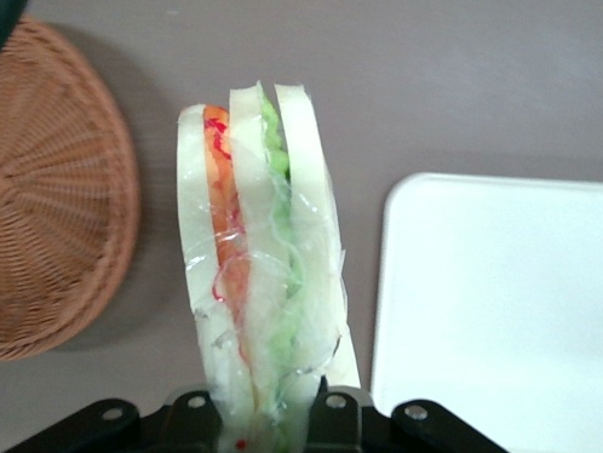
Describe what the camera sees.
A clear-wrapped sandwich stands between black gripper fingers over a grey surface, with a round woven basket on the left and a white tray on the right.

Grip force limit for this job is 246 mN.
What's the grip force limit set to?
246 mN

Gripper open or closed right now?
Partly open, around the wrapped food

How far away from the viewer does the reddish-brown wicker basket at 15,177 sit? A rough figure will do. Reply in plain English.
Estimated at 41 centimetres.

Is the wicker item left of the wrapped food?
Yes, it's on the left side of the view.

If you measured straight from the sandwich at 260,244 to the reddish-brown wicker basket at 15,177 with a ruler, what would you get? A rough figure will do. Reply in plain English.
It's about 37 centimetres.

